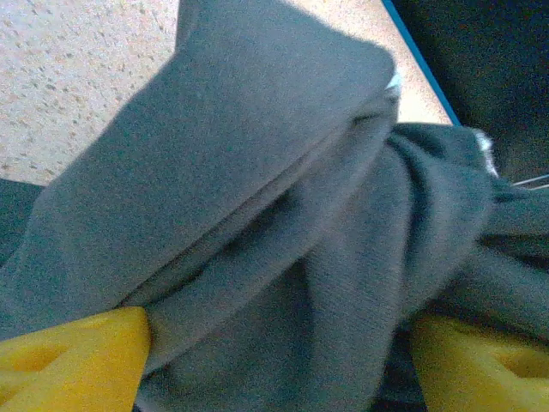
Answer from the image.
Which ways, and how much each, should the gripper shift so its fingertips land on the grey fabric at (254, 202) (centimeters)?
0.6 to the left, 3.9 up and 0.0 forward
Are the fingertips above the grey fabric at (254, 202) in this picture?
no
